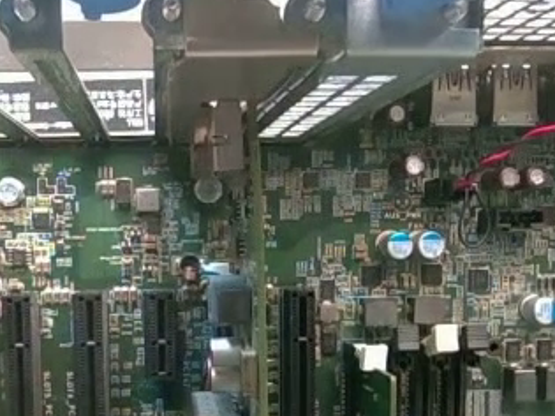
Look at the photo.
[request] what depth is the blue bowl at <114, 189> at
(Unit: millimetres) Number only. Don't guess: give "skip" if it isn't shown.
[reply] skip
[request] green motherboard visible? (yes/no)
[reply] yes
[request] Length of the straight line joining pixel <296, 335> and pixel <133, 4>? (Unit: millimetres) Number only.
[reply] 130
